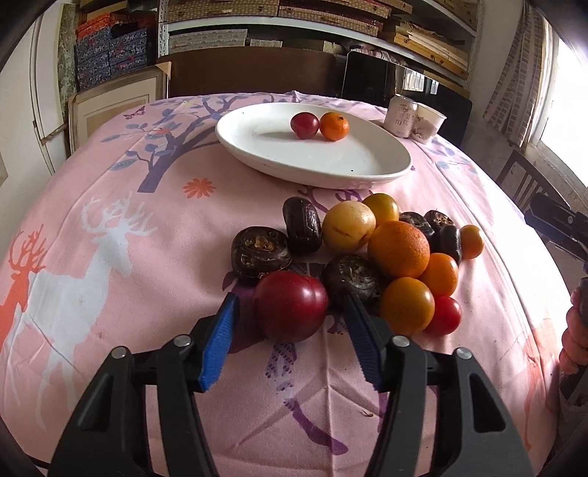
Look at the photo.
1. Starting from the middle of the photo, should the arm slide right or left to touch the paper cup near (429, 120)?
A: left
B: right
B
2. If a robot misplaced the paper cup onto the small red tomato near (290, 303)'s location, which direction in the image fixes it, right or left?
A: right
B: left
A
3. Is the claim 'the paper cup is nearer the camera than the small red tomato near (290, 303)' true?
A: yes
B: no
B
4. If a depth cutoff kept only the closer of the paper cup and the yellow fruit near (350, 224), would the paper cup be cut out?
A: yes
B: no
A
